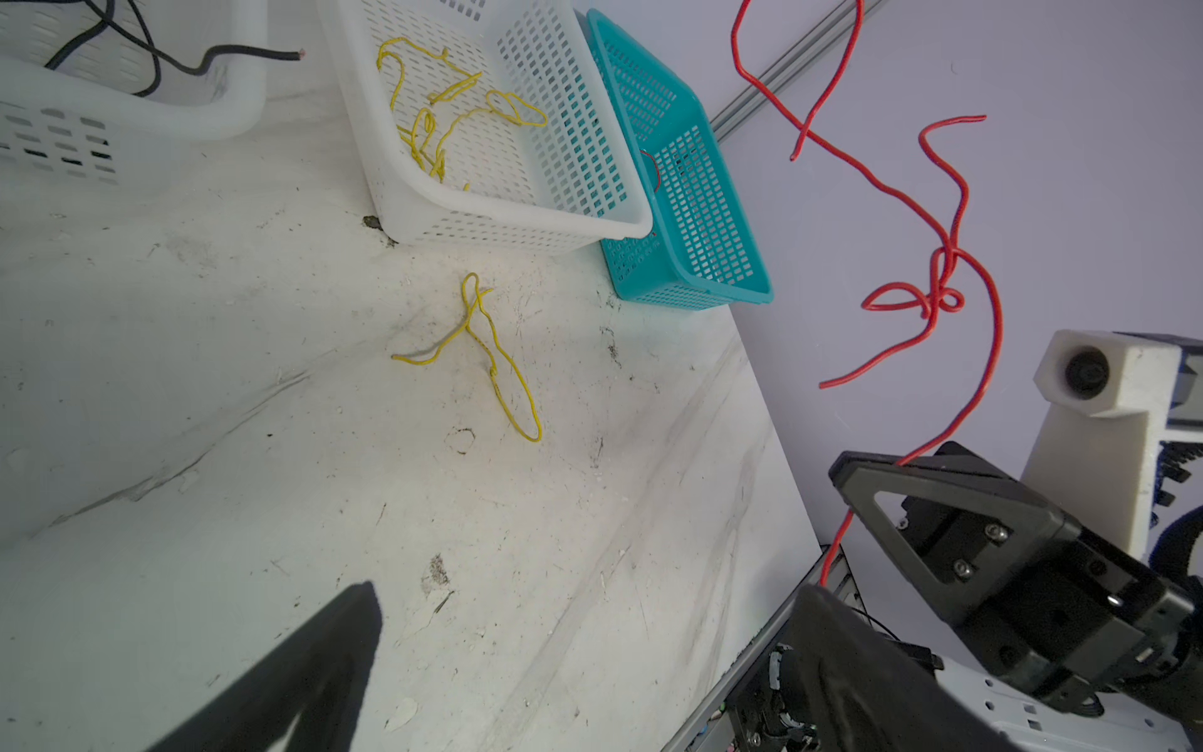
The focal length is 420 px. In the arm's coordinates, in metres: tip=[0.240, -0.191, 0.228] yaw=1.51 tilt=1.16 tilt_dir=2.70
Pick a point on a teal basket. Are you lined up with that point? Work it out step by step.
Teal basket: pixel (683, 280)
Going straight down, the gripper lands at: (332, 638)
Offset right in the image ~ 0.214 m
Offset up in the image ~ 0.291 m
Image right, in the arm's axes = (cos(yaw), sin(yaw)) = (cos(1.51), sin(1.51)) = (0.061, 0.998)
Image up, in the arm's axes = (-sin(yaw), cos(yaw)) = (-0.998, 0.061)
Move = offset right * image right + offset up * image up = 0.214 * (0.061, 0.998) + 0.291 * (-0.998, 0.061) = (-0.277, 0.231) m
New position = tip + move = (0.240, -0.191) + (-0.277, 0.231) = (-0.037, 0.040) m
Length of the move = sqrt((-0.277)**2 + 0.231**2) = 0.361 m
Lined up (within 0.02 m)? 0.361 >= 0.02, so no
